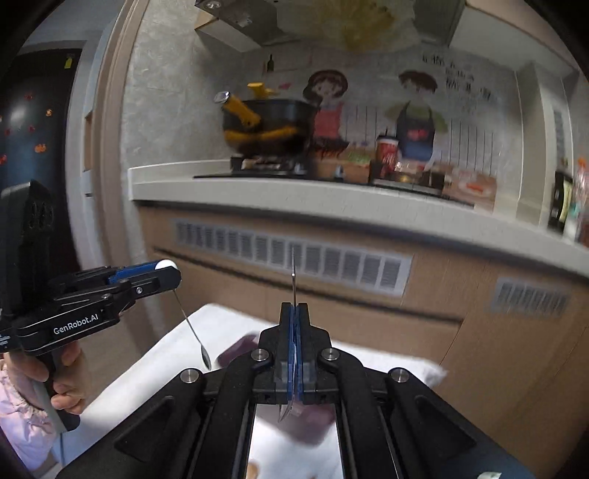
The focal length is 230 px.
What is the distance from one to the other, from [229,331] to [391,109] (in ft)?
3.12

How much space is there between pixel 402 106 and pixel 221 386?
0.99 metres

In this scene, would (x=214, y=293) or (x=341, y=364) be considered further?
(x=214, y=293)

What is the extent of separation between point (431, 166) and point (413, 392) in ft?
3.05

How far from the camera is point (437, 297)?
358 mm

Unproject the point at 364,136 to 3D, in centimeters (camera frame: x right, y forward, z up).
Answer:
(28.9, 80.2, 45.7)

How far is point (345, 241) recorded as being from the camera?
400 millimetres

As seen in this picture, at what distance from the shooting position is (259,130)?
1.820 ft

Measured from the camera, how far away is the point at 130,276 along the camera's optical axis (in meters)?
0.13

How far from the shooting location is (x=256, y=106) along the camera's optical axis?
514mm

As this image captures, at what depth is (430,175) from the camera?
19.32 inches

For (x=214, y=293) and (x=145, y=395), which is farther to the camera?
(x=214, y=293)

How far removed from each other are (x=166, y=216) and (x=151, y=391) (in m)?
0.46

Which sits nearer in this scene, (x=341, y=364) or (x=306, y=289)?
(x=341, y=364)

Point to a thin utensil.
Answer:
[293,280]

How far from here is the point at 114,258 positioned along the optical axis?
0.56 m

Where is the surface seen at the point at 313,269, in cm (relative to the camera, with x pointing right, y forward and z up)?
(3.9, 44.2, -3.7)

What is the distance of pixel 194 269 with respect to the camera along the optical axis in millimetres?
589
